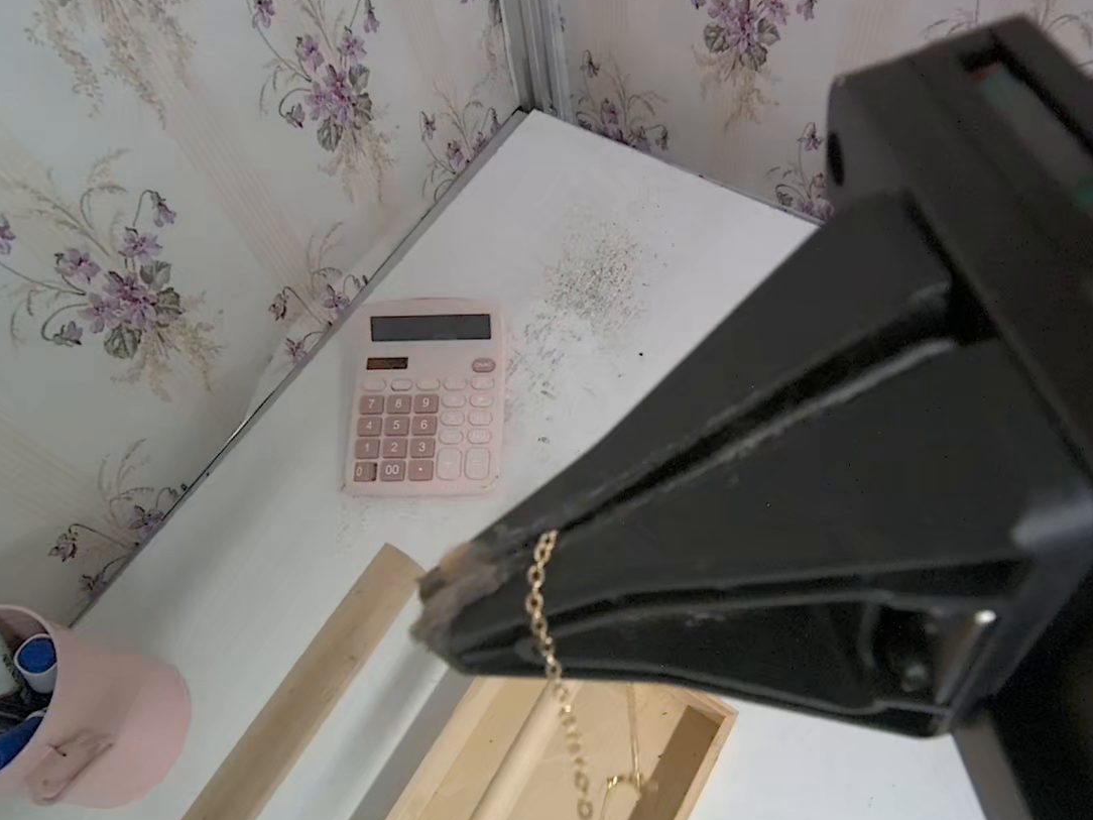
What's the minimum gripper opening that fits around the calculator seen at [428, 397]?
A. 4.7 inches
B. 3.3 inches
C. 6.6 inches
A
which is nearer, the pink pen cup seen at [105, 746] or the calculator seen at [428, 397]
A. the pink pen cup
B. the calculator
A
